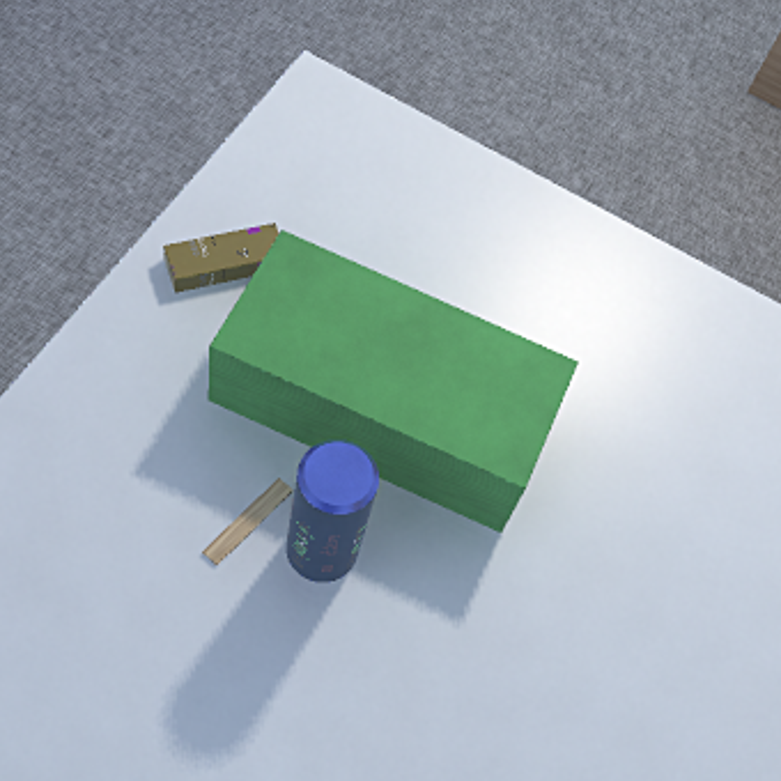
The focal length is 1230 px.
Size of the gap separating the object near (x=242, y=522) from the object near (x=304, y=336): 35 mm
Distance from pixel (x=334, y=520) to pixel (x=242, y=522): 137 mm
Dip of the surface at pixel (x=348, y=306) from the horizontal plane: 0°
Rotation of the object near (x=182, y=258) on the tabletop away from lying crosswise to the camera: 20°
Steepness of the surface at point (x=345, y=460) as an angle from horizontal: 0°
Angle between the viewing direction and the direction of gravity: 30°
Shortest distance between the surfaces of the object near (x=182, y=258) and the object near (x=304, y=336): 16 mm
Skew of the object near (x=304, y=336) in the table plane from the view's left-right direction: 24°
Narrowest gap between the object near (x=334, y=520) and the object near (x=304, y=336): 46 mm
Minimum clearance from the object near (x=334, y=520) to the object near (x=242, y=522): 21 mm
